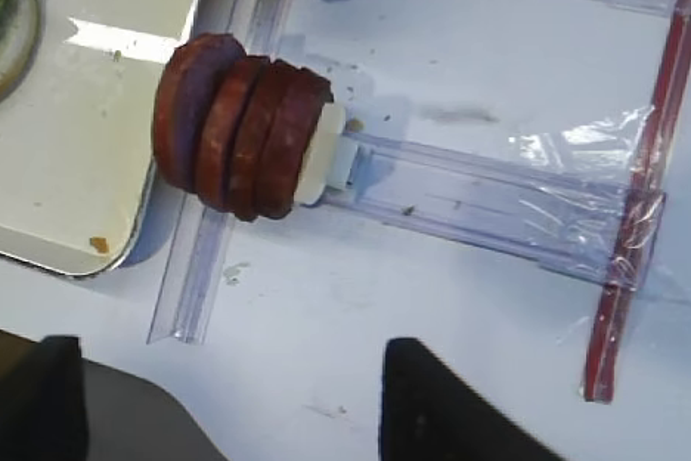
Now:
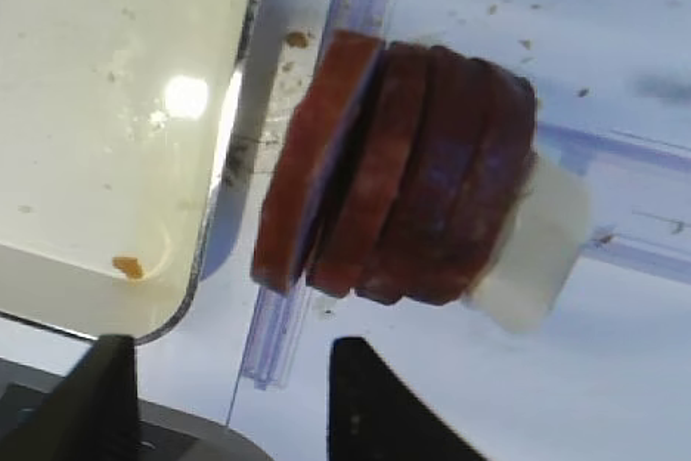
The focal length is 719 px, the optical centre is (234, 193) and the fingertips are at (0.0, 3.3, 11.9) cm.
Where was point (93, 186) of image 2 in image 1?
[83, 186]
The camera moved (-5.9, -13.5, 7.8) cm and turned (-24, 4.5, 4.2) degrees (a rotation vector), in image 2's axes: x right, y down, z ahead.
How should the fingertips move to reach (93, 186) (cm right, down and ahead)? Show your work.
Match in image 1: (83, 186)
Lens distortion: small
Without the rotation = (83, 186) rotated by (24, -4.5, -4.2) degrees = (-8, -124)
Shift in y = -124 - 186 = -310 px
Pixels from centre = -124 - 193 = -317 px
Depth = (focal length * move down - pixels from centre * move ahead) / shift = (719 * (-13.5) - (-317) * 7.8) / (-310) = (-9706.5 - (-2472.6)) / (-310) = -7233.9 / (-310) = 23.3 cm
Right of the camera = (x - centre x) * depth / focal length = (93 - 234) * 23.3 / 719 = -4.6 cm
Down from the camera = (y - centre y) * depth / focal length = (186 - 193) * 23.3 / 719 = -0.2 cm
Offset = (right, down, depth) - fingertips = (-4.6, -0.2, 23.3) - (0.0, 3.3, 11.9) = (-4.6, -3.5, 11.4) cm
Between the fingers? no
